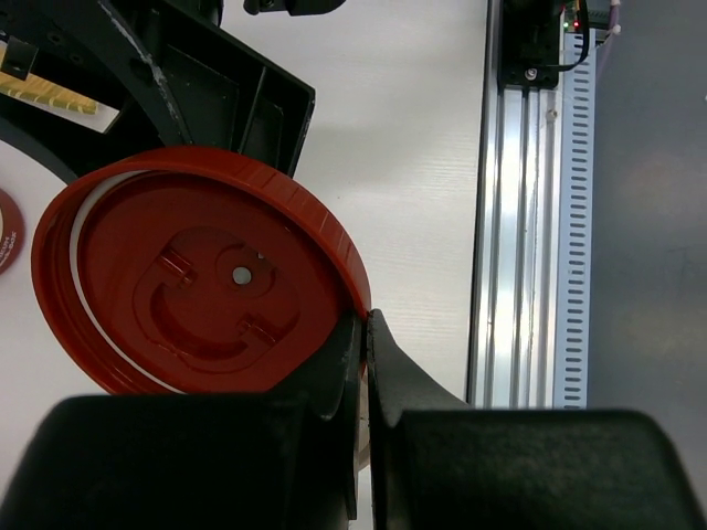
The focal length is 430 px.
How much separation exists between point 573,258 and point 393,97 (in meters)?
0.277

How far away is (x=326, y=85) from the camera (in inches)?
19.30

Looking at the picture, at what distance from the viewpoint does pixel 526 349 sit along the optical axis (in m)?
0.482

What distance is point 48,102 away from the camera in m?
0.437

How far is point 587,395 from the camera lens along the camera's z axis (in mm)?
481

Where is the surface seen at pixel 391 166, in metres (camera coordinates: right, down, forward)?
(0.037, -0.113, 0.489)

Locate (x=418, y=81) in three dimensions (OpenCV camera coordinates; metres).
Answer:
(0.068, -0.214, 0.498)

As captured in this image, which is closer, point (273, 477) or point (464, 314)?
point (273, 477)

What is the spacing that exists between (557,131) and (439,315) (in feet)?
0.841

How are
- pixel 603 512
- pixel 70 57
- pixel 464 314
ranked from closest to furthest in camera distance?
pixel 603 512
pixel 70 57
pixel 464 314

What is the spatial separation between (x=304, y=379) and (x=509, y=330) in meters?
0.439

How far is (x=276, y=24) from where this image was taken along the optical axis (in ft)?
1.611

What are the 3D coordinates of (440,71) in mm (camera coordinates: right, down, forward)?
(95, -227, 501)

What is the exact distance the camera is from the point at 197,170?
0.400 feet

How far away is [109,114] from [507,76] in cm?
44.9

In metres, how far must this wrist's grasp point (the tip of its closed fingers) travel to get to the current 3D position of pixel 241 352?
0.051

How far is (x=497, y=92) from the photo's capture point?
1.648 ft

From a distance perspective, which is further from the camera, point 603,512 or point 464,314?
point 464,314

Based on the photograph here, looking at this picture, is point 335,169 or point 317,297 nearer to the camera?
point 317,297

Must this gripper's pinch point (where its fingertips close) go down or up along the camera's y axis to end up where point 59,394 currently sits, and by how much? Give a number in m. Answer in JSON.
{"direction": "down", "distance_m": 0.117}

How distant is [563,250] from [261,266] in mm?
434

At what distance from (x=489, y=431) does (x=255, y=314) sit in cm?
13.9

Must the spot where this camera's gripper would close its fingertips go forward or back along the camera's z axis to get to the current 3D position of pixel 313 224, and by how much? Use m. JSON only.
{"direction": "back", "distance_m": 0.021}

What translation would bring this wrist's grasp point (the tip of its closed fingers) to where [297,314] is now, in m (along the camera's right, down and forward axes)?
(-0.023, -0.002, 0.008)

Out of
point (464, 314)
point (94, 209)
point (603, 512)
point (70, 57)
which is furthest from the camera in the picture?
point (464, 314)

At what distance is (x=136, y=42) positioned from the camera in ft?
0.427

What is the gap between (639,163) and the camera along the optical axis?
50.6 centimetres
